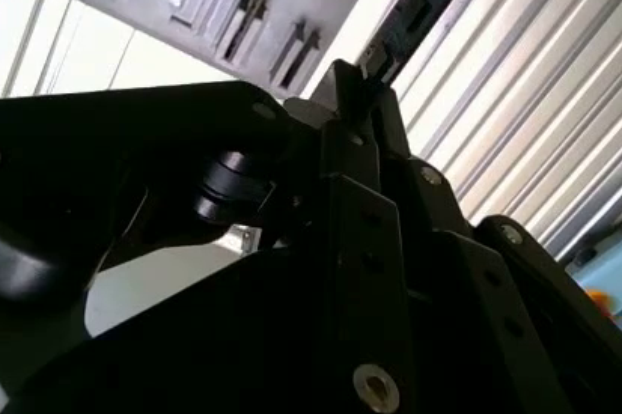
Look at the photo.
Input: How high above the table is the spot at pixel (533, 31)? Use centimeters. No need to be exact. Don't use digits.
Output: Zero centimetres
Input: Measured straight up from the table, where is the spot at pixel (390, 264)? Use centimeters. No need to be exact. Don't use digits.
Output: Twenty-seven centimetres
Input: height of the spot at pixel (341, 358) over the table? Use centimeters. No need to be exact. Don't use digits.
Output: Twenty-nine centimetres
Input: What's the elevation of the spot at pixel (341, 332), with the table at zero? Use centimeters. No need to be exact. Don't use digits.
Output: Twenty-nine centimetres
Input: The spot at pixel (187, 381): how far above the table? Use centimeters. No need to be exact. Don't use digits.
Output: Twenty-nine centimetres
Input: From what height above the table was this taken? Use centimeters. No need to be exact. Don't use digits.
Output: Thirty-four centimetres
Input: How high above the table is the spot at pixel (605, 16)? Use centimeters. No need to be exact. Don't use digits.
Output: Zero centimetres
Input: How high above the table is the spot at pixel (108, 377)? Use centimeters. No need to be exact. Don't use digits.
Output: Twenty-nine centimetres
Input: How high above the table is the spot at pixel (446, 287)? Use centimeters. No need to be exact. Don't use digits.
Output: Twenty-seven centimetres
